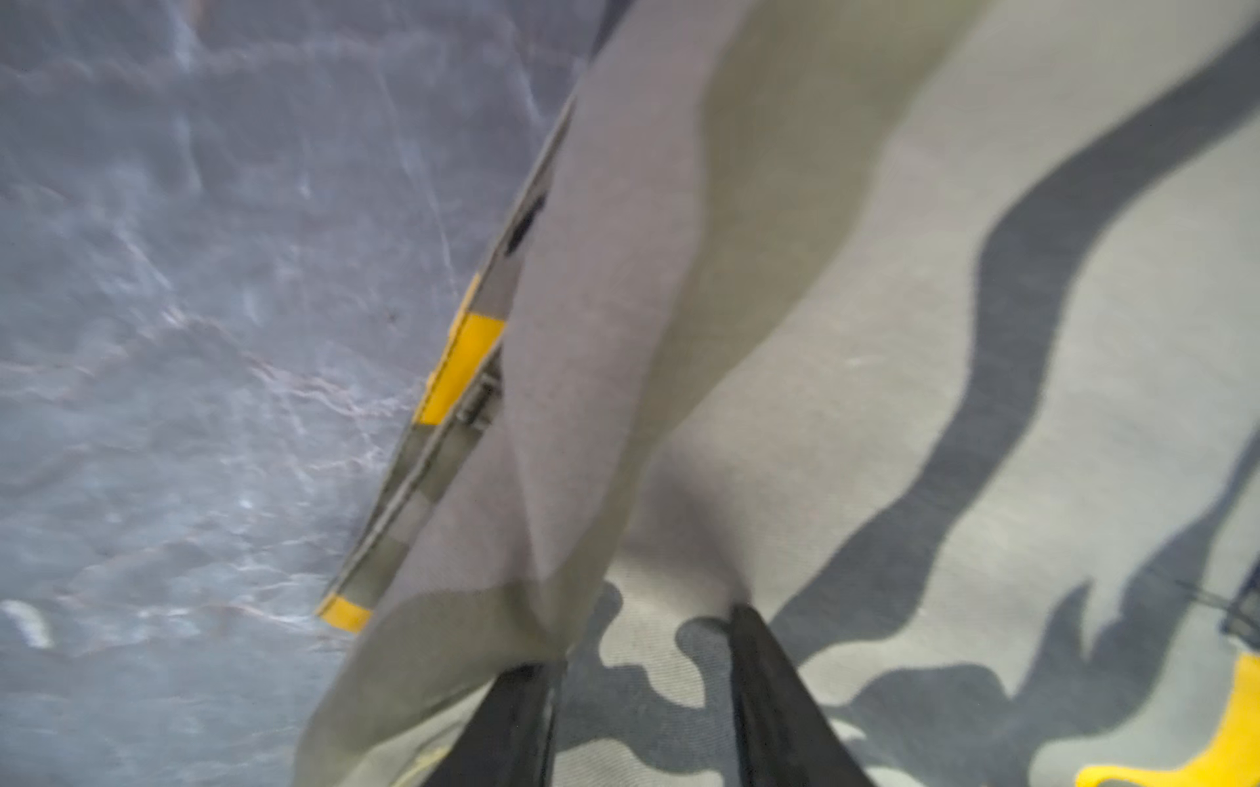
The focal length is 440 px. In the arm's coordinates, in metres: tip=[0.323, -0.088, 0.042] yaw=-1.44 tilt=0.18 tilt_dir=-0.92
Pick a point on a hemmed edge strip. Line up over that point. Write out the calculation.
Hemmed edge strip: pixel (457, 368)
Where the gripper would land: (623, 598)
Gap right in the image ≈ -0.034 m
Gap up in the image ≈ 0.050 m
Image right, in the arm's axes = (cos(yaw), sin(yaw)) = (cos(-1.44), sin(-1.44)) = (0.130, -0.991)
Image up, in the arm's axes = (-sin(yaw), cos(yaw)) = (0.991, 0.130)
Move = gap right × image right + gap up × image up = -0.034 × (0.130, -0.991) + 0.050 × (0.991, 0.130) = (0.045, 0.040) m
Goal = tip + move = (0.323, -0.088) + (0.045, 0.040) = (0.368, -0.048) m
Distance to move = √(0.045² + 0.040²) = 0.060 m
Already lined up (within 0.02 m)? 0.060 ≥ 0.02, so no
